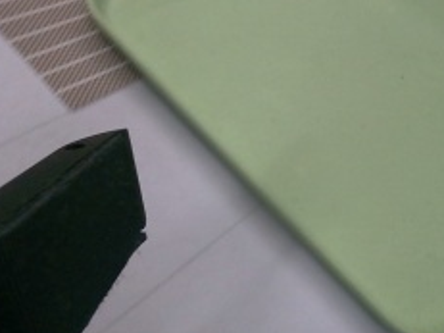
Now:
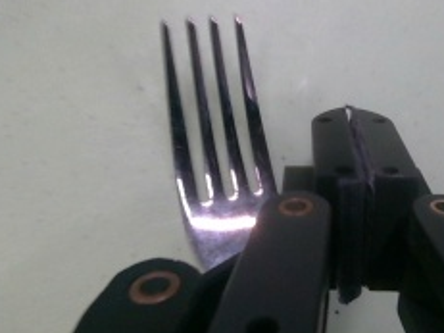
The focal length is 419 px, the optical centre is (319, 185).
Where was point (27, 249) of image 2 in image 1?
[297, 23]
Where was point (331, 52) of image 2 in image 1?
[403, 4]
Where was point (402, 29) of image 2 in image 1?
[431, 5]
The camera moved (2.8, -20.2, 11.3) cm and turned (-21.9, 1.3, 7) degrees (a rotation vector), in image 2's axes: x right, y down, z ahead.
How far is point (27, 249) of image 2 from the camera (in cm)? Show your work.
Match in image 1: (297, 23)
Lens distortion: small
Corrected for the turn = (297, 23) rotated by (21.9, -1.3, -7) degrees = (243, -200)
Shift in y = -200 - 249 = -449 px
Pixels from centre = -200 - 185 = -385 px
Depth = (focal length * move down - pixels from centre * move ahead) / shift = (419 * (-20.2) - (-385) * 11.3) / (-449) = (-8463.8 - (-4350.5)) / (-449) = -4113.3 / (-449) = 9.2 cm
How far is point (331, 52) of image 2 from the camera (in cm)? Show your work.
Match in image 1: (403, 4)
Lens distortion: small
Corrected for the turn = (403, 4) rotated by (21.9, -1.3, -7) degrees = (376, -249)
Shift in y = -249 - 52 = -301 px
Pixels from centre = -249 - 185 = -434 px
Depth = (focal length * move down - pixels from centre * move ahead) / shift = (419 * (-20.2) - (-434) * 11.3) / (-301) = (-8463.8 - (-4904.2)) / (-301) = -3559.6 / (-301) = 11.8 cm
